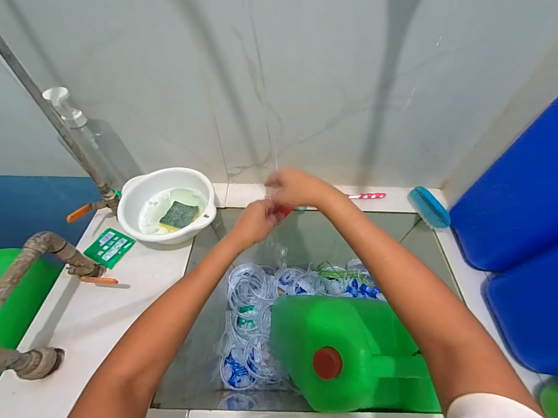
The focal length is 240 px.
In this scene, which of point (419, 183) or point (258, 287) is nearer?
point (419, 183)

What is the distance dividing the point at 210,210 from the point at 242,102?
0.235 meters

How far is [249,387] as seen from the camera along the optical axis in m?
0.727

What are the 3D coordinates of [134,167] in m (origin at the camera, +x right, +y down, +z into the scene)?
(-0.367, -0.106, 0.614)

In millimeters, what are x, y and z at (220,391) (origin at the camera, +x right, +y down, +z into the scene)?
(-170, 526, 700)

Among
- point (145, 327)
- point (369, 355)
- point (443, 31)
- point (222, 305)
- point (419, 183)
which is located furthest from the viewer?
point (222, 305)

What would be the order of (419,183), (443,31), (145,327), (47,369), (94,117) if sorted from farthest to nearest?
(419,183) > (94,117) > (443,31) > (47,369) > (145,327)

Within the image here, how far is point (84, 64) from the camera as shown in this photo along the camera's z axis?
0.424m

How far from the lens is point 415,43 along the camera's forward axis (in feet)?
1.527

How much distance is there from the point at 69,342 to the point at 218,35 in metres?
0.605

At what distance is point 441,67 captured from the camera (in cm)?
48.2

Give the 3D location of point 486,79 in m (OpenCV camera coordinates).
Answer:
(0.400, -0.250, 0.470)

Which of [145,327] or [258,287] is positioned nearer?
[145,327]

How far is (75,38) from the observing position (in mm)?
392

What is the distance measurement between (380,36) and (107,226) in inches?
27.59

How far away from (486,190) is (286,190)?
435 mm

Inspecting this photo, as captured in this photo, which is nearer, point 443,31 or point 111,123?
point 443,31

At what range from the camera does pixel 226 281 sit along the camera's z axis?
32.92 inches

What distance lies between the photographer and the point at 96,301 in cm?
48.7

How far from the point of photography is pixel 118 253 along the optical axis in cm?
55.3

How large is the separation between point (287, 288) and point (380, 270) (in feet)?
2.031

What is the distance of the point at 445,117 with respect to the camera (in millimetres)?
539

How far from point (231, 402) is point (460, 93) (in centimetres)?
96.1
